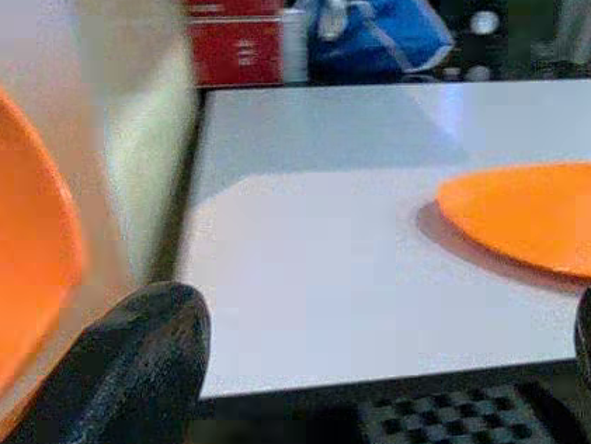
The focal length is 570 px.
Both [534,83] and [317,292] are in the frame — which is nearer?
[317,292]

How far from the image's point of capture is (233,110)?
2.730 ft

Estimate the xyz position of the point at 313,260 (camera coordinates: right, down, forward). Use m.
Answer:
(0.014, 0.029, 0.420)

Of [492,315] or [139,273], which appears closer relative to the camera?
[492,315]

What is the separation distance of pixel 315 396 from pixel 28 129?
17.9 cm

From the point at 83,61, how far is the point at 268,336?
0.21m

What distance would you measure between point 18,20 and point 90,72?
5.6cm

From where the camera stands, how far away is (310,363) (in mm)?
313

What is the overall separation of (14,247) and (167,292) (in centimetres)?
17.8

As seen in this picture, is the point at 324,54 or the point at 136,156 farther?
the point at 324,54

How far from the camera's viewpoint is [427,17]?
1030mm

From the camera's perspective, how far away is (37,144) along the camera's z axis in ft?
0.79

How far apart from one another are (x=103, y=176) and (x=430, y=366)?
0.811ft

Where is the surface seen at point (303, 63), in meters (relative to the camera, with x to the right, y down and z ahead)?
(0.016, -0.262, 0.973)

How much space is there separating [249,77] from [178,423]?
922mm

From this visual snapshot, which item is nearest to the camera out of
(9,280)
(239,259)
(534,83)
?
(9,280)

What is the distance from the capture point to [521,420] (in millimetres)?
839

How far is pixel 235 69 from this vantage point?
961 mm

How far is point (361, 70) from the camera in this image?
3.369ft

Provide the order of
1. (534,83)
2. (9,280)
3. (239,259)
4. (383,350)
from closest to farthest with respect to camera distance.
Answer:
1. (9,280)
2. (383,350)
3. (239,259)
4. (534,83)

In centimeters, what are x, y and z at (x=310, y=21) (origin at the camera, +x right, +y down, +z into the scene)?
(2.8, -33.4, 98.0)

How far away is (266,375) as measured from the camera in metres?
0.31

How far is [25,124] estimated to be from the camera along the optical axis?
9.46 inches
